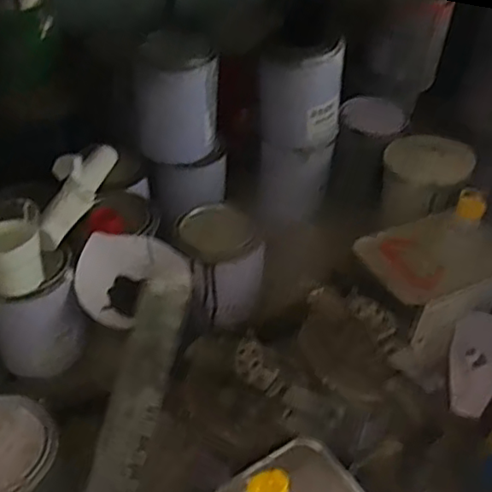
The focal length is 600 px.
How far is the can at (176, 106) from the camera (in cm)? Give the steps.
Edges: (176, 31), (176, 165)
Physical span ≈ 17.0 cm
Span in the image = 165 - 31 = 134 px
Depth = focal length · physical span / span in the image = 600 · 17.0 / 134 = 76.1 cm
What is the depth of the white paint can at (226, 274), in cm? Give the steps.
Edges: (220, 203), (220, 329)
Physical span ≈ 15.1 cm
Span in the image = 329 - 203 = 126 px
Depth = focal length · physical span / span in the image = 600 · 15.1 / 126 = 71.9 cm
